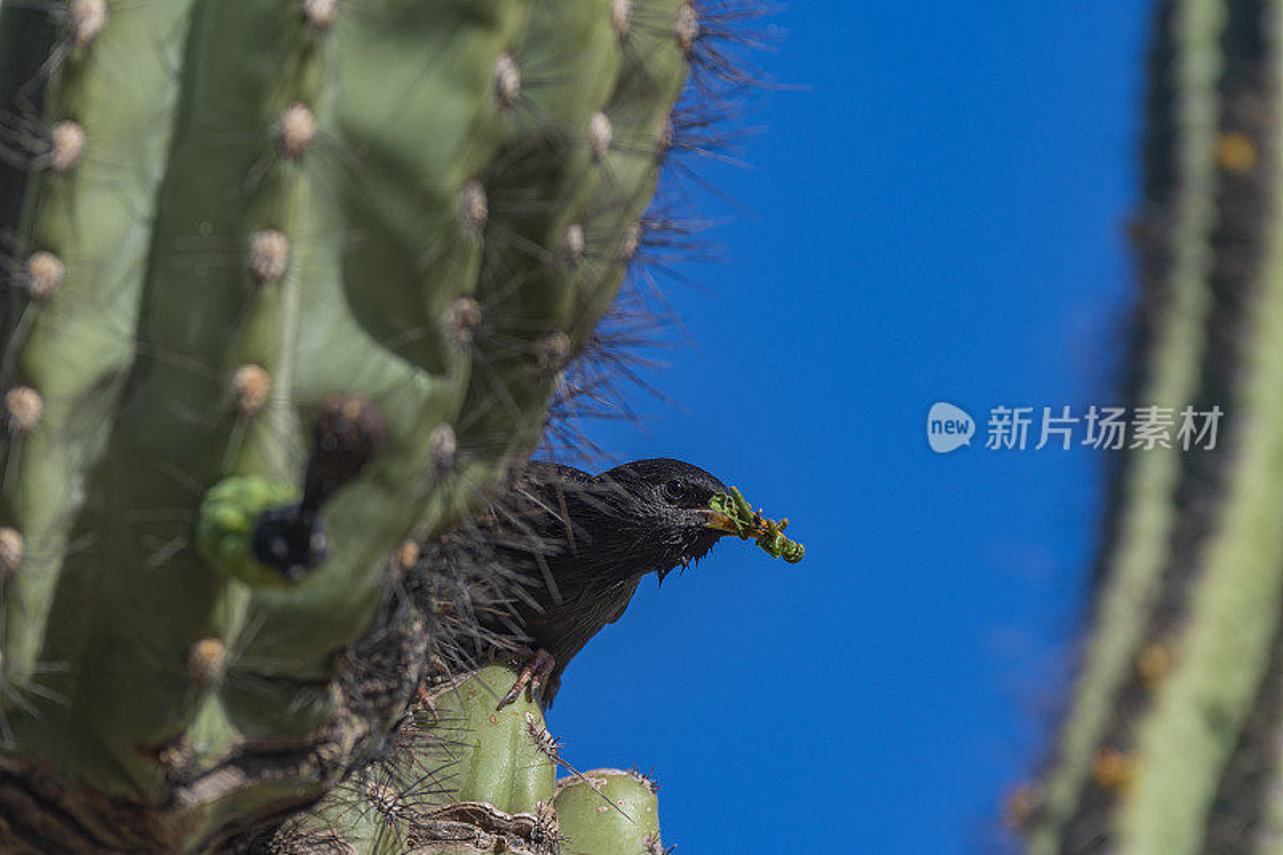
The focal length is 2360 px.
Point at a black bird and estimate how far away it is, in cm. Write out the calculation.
Pixel: (576, 554)
Edge pixels: (438, 611), (717, 480)
Span in the image = √((717 - 438)² + (611 - 480)²) = 308 px
Physical span ≈ 10.0 cm
Depth = focal length × physical span / span in the image = 2360 × 10.0 / 308 = 76.6 cm
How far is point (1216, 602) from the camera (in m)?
0.521
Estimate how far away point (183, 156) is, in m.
0.515
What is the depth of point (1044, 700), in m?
0.540
